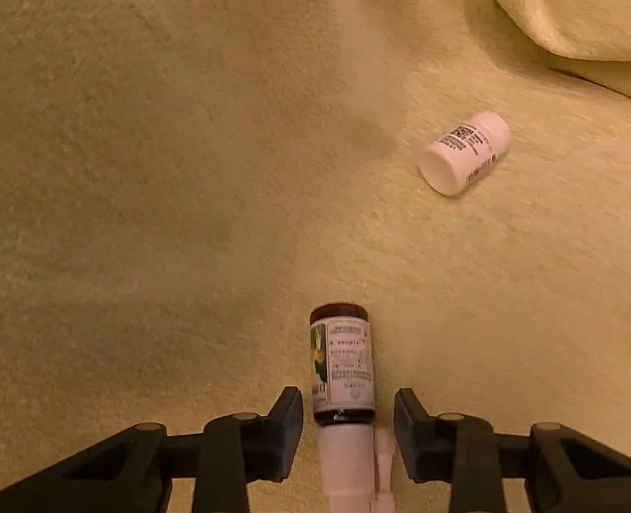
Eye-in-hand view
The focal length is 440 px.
Q: Tell me which of the point at (x=231, y=283) and the point at (x=525, y=133) sits nearer to the lens.
A: the point at (x=231, y=283)
Q: Quick sanity check: the point at (x=227, y=438) more than 7 in out from the camera? Yes or no?
A: no
Q: Say the depth of the point at (x=80, y=70).
A: 2.8 in
Q: I'd like to know the distance between the point at (x=231, y=283) and the point at (x=227, y=438).
A: 2.4 in
Q: What is the true 3D distance from the point at (x=271, y=238) to the point at (x=525, y=133)?
A: 6.4 in
Q: How far away from the viewer does the point at (x=271, y=238) sit?
A: 6.3 in
Q: Guess how far the point at (x=247, y=181) is from the lens.
A: 5.4 in
